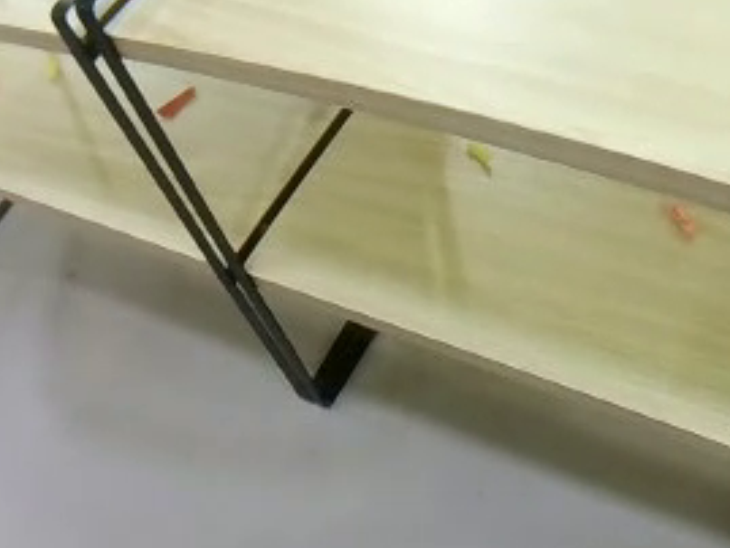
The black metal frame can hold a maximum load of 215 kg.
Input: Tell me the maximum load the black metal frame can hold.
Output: The black metal frame can hold up to 215 kg.
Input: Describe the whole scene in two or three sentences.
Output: A pale wooden shelf unit with two visible boards and a black metal frame stands on a plain greyish floor. A few small red, orange and yellow-green scraps are scattered on the lower board. The view is tilted and slightly blurry.
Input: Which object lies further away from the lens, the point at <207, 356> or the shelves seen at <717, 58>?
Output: the point at <207, 356>
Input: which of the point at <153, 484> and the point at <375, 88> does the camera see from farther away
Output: the point at <153, 484>
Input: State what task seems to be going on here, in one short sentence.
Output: It may be clearing small scraps off a shelf, though no action is visible.
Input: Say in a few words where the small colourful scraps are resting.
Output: On the lower wooden board.
